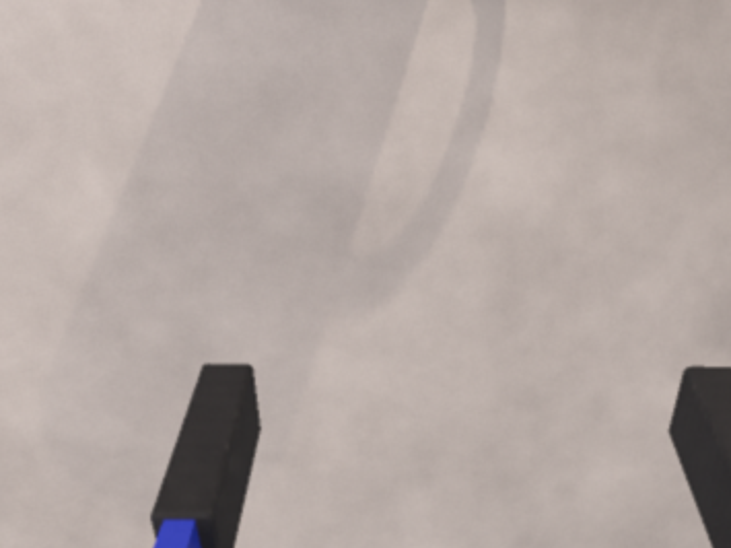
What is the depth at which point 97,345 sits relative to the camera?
13.38 inches

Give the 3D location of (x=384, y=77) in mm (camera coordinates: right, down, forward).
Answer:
(8, -79, 306)

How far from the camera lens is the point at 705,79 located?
314 millimetres

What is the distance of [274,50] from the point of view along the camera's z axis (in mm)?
300

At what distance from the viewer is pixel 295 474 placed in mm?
369

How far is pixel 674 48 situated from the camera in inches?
12.15

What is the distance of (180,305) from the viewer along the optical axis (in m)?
0.336

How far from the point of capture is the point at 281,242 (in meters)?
0.328

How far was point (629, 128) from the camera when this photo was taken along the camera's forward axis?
32.0cm

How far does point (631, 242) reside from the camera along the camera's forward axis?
338 mm
